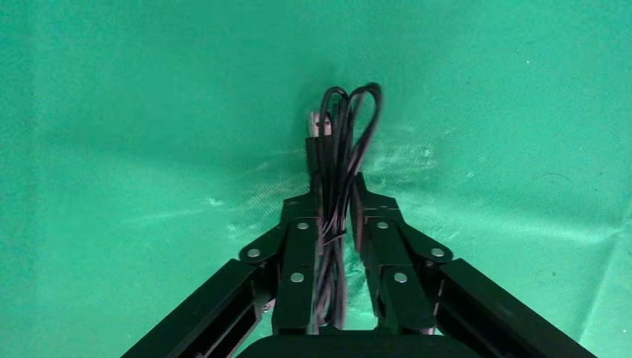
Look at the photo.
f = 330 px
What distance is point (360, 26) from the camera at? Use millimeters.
156mm.
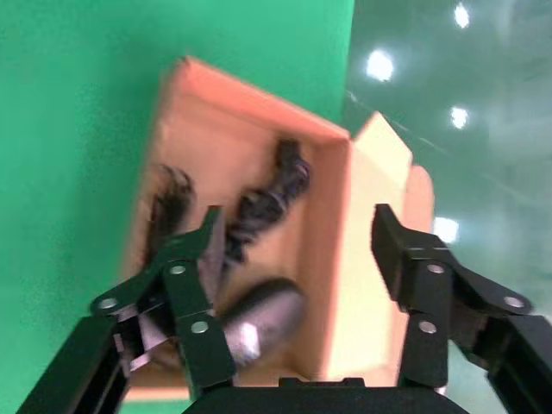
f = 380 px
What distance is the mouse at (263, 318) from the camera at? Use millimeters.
337mm.
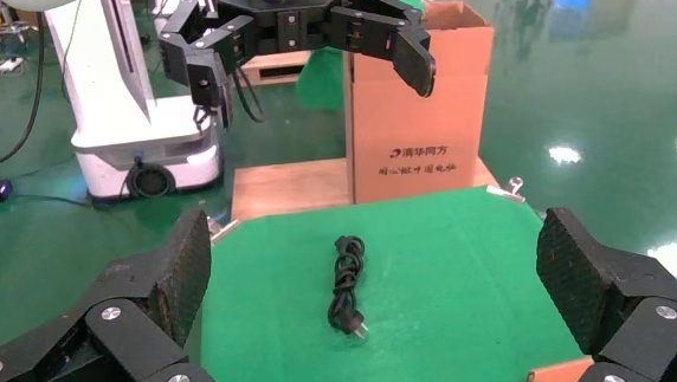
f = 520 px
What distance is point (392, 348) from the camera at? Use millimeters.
693mm.
